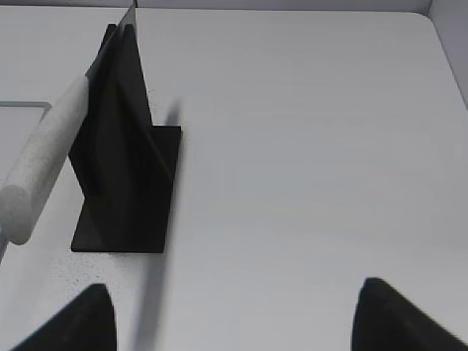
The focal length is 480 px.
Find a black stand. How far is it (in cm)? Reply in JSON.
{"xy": [123, 155], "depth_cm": 38.7}
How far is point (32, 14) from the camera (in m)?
0.631
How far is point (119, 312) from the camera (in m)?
0.377
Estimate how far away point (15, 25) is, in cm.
61.5
